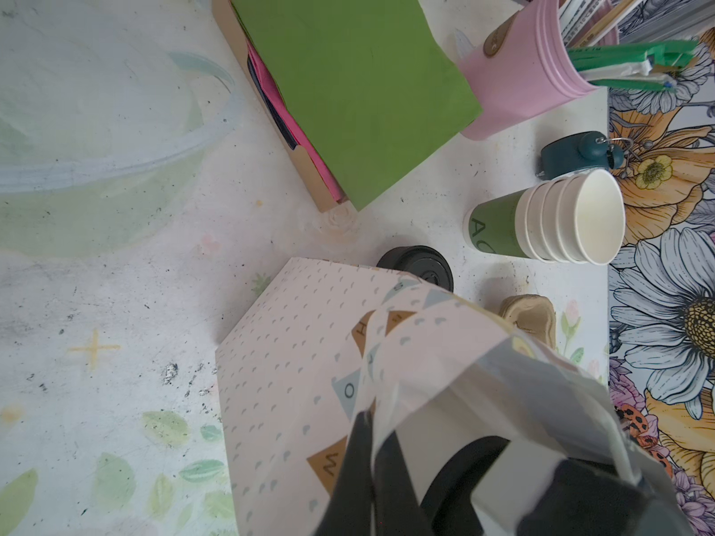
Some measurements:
Which is closest to the camera between the spot at pixel (80, 449) and the spot at pixel (701, 145)? The spot at pixel (80, 449)
distance camera the spot at pixel (250, 108)
Measure in cm. Approx. 30.5 cm
Please compute the straight-line distance between the spot at pixel (701, 145) and the spot at pixel (250, 108). Measure in cm. Approx. 75.3 cm
What's the z-distance of the spot at pixel (580, 235) from the camera in cm? Approx. 27.1 cm
How far off is the spot at pixel (222, 335) from whoever took this picture in cm? Approx. 30.4 cm
